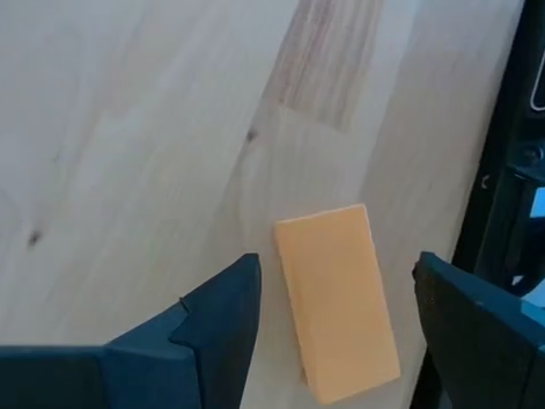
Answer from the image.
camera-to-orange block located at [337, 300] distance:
13 cm.
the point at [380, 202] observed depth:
15 cm.
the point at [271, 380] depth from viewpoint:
13 cm.
